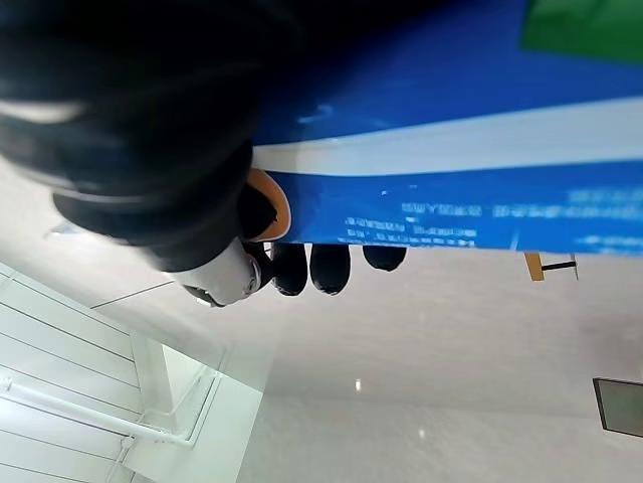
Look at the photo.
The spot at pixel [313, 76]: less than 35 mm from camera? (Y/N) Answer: N.
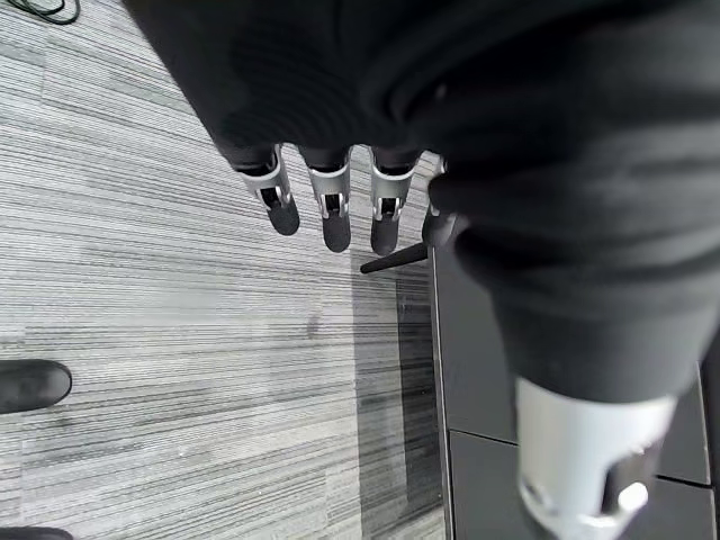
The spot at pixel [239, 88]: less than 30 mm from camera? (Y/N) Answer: N.
